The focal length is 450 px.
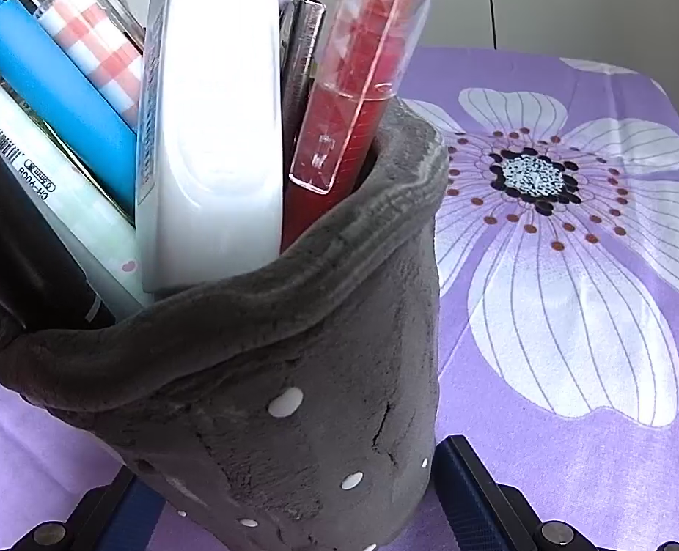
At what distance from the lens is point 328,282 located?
4.2cm

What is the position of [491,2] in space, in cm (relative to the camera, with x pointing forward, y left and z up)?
(49.5, -20.4, 36.3)

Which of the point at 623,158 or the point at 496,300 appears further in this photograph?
the point at 623,158

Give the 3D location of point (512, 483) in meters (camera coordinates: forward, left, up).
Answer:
(0.112, -0.050, -0.057)

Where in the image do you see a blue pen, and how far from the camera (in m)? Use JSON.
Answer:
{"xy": [44, 65], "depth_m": 0.055}

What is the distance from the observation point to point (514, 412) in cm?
12.8

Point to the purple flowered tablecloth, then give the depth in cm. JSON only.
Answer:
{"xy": [586, 336], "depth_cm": 14.2}

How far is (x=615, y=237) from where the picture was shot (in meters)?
0.173

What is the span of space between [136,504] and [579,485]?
11.7cm

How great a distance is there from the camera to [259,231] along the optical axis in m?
0.054

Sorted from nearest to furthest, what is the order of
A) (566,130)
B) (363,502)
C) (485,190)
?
(363,502) < (485,190) < (566,130)

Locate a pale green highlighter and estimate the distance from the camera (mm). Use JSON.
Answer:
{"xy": [51, 204], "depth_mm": 60}

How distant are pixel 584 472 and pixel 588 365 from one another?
3.9 centimetres

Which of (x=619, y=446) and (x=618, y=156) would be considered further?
(x=618, y=156)

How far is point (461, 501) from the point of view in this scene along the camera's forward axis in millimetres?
92

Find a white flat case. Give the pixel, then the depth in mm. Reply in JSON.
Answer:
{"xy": [213, 102], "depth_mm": 51}

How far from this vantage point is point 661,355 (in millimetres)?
129

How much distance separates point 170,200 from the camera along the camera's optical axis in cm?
5.1

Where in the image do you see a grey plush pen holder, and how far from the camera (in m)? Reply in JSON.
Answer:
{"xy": [279, 409], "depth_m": 0.049}

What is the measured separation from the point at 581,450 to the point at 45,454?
192 millimetres

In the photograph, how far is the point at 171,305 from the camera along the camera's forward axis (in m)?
0.041

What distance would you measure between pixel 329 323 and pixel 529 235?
16.2 cm
